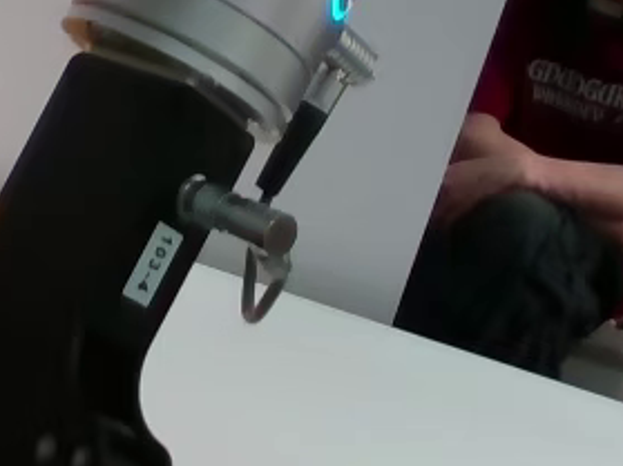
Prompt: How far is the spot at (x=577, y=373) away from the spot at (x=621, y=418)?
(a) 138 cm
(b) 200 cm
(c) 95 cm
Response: a

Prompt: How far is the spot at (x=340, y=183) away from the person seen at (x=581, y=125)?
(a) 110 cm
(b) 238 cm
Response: a

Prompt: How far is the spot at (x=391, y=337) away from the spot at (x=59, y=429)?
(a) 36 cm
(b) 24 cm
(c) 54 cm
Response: c

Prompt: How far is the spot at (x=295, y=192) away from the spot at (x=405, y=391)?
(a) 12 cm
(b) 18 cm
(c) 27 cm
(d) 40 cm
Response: b

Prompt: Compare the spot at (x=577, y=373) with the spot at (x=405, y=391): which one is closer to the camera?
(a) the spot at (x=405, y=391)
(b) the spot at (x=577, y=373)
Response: a

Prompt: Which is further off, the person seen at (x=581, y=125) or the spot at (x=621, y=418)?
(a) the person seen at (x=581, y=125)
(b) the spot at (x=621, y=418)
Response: a

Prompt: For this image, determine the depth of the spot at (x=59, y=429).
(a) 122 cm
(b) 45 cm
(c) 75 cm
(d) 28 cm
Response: d

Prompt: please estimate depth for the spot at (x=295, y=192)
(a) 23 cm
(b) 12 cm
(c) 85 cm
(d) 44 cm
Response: c

